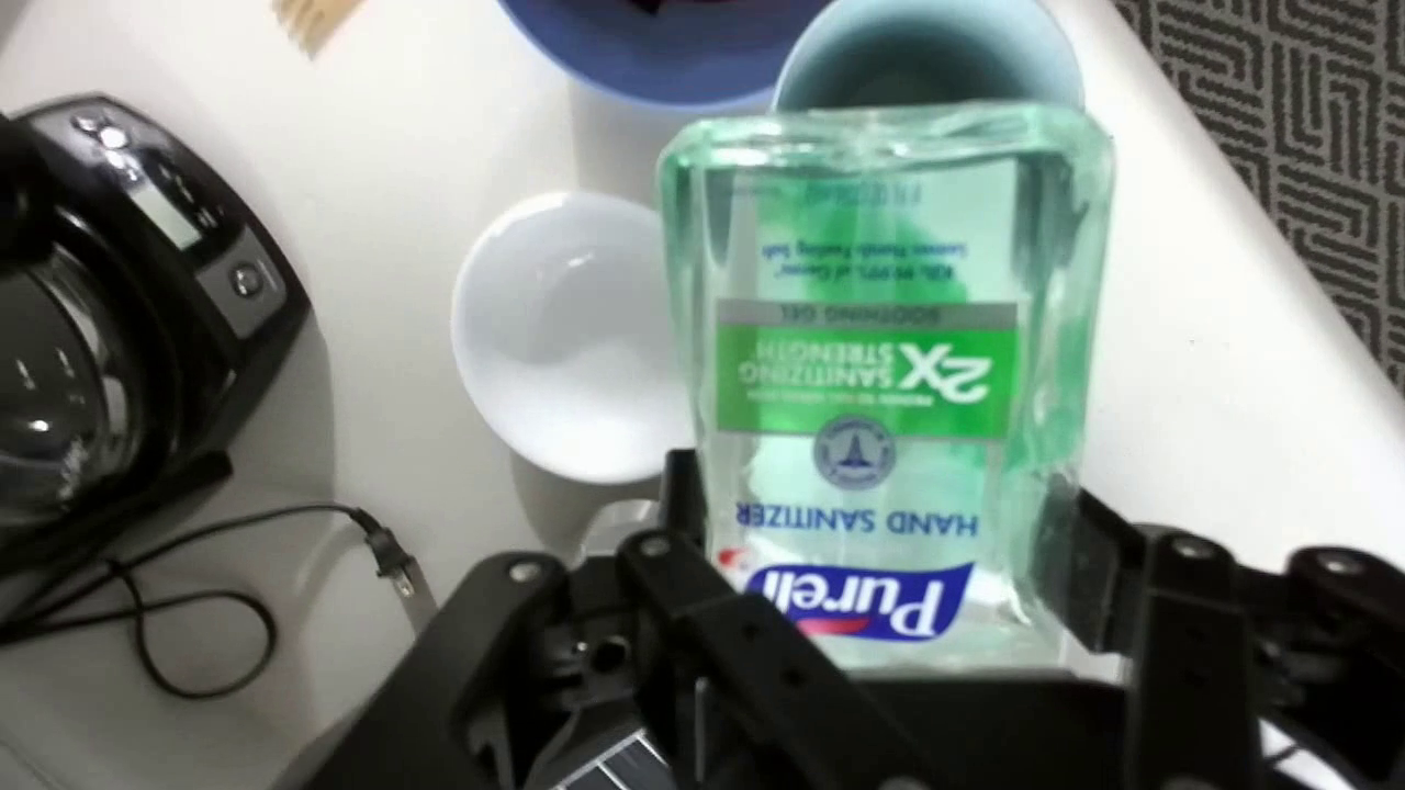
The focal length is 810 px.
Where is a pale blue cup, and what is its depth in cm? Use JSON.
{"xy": [870, 36], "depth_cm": 24.9}
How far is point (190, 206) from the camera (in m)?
0.388
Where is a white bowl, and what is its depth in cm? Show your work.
Position in the image: (558, 325)
Edge pixels: (543, 196), (586, 482)
Span in the image = sqrt((586 - 543)^2 + (482 - 196)^2) = 289 px
Actual span ≈ 13.7 cm
Depth = focal length * actual span / span in the image = 810 * 13.7 / 289 = 38.4 cm
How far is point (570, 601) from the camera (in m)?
0.116
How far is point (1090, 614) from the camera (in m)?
0.129
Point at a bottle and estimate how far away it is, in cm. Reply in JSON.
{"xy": [885, 234], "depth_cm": 12.8}
